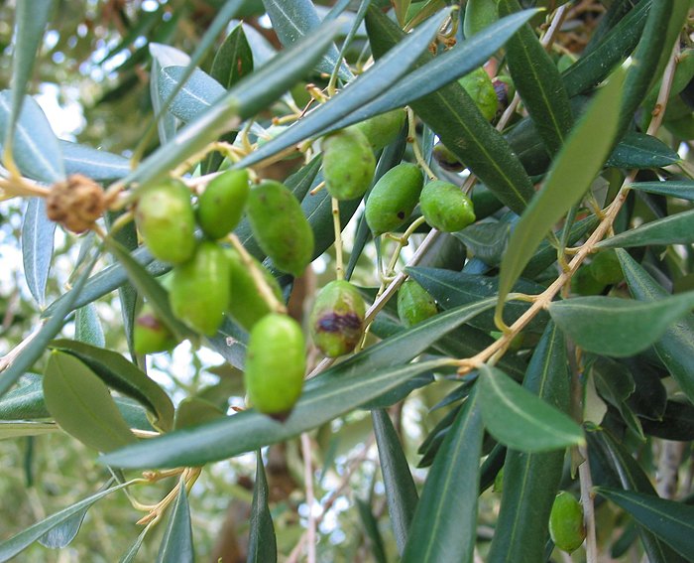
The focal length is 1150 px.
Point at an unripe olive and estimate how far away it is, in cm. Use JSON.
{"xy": [275, 364], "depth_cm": 21.1}
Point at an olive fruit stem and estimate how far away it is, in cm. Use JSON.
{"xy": [337, 240], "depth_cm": 29.3}
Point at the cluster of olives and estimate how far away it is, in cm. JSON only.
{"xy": [229, 275], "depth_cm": 22.7}
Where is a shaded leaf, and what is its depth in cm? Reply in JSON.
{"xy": [522, 416], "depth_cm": 23.1}
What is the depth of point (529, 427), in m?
0.226
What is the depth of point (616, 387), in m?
0.356
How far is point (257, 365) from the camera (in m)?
0.212
